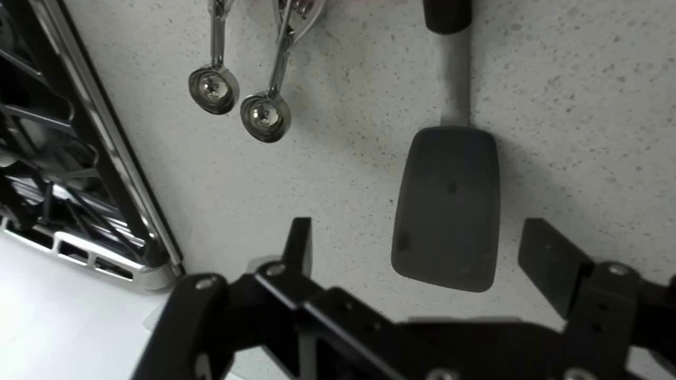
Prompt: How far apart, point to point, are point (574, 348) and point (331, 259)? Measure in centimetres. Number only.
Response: 38.6

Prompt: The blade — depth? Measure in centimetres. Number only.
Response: 26.5

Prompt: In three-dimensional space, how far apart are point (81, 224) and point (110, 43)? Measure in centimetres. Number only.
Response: 37.6

